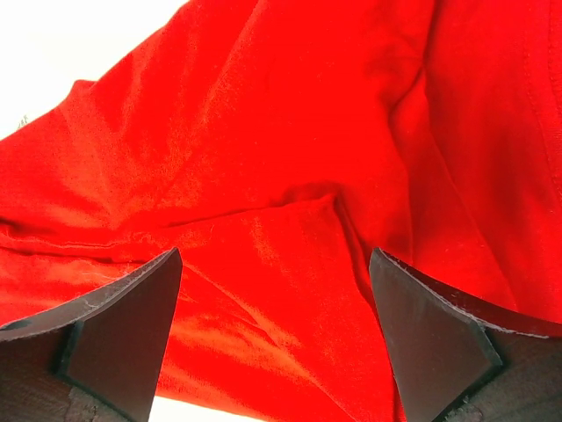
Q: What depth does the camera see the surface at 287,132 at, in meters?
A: Around 0.166 meters.
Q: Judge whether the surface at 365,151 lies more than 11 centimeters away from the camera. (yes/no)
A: Yes.
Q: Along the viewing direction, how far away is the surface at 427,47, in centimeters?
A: Its depth is about 14.9 centimeters.
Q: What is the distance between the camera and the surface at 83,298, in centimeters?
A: Estimated at 9.5 centimeters.
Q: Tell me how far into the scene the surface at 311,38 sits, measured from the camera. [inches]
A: Estimated at 5.9 inches.
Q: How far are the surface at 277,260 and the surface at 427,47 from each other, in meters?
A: About 0.120 meters.
